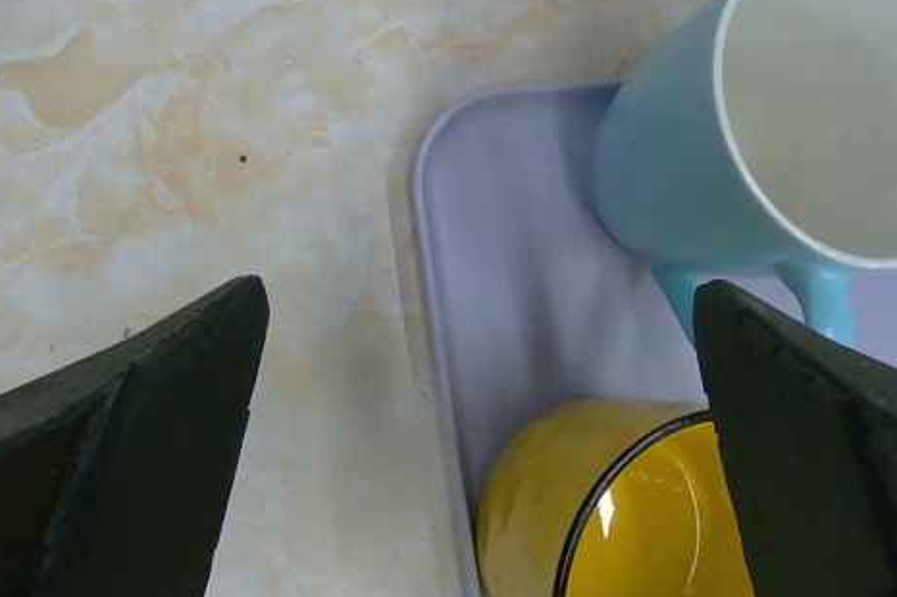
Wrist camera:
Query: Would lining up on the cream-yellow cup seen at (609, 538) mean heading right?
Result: yes
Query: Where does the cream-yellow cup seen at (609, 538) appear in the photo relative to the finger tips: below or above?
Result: below
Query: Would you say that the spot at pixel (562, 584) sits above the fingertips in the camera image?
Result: no
